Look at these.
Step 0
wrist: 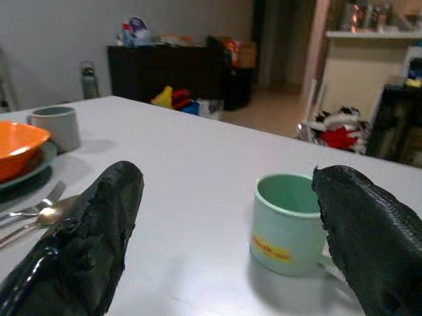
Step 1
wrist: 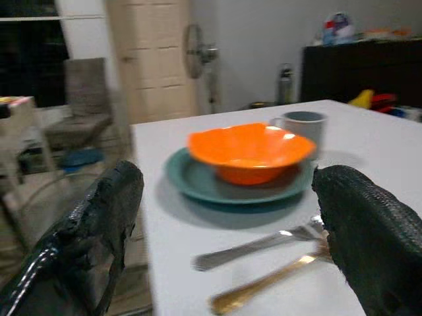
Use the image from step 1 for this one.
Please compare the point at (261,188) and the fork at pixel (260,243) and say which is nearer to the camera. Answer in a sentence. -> In the depth comparison of the point at (261,188) and the fork at pixel (260,243), the closer one is the fork at pixel (260,243).
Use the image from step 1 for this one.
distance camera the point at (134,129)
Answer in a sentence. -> Seen from the camera, the point at (134,129) lies at a depth of 74.8 cm.
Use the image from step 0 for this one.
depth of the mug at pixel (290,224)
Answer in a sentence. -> The mug at pixel (290,224) lies at roughly 23.3 cm from the camera.
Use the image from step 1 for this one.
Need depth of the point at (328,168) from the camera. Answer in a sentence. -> Looking through the camera, the point at (328,168) is about 9.1 cm away.
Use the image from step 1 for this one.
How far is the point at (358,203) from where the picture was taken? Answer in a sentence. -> The depth of the point at (358,203) is 7.4 cm.
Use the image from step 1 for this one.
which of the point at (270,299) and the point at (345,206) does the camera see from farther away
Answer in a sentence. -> Of the point at (270,299) and the point at (345,206), the one farther from the camera is the point at (270,299).
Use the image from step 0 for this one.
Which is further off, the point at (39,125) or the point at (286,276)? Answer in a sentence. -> Out of the point at (39,125) and the point at (286,276), the one further from the camera is the point at (39,125).
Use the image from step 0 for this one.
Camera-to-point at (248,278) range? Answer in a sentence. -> Relative to the camera, the point at (248,278) sits at a depth of 26.3 cm.
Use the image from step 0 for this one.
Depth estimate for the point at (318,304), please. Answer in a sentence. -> The point at (318,304) sits 24.0 cm from the camera.
